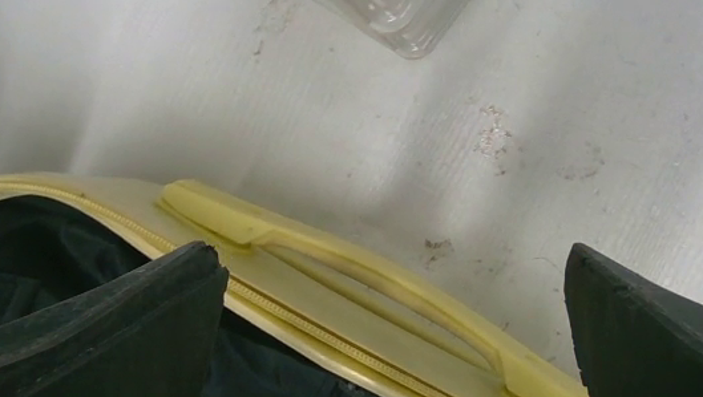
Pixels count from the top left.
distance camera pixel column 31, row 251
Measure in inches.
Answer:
Approx. 12.0 in
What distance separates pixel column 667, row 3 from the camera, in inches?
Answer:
Approx. 11.0 in
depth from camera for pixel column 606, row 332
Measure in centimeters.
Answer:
Approx. 11.1 cm
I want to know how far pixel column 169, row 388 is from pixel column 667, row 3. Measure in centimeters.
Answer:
Approx. 29.1 cm
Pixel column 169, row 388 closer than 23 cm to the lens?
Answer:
Yep
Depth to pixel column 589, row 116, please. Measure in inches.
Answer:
Approx. 11.6 in
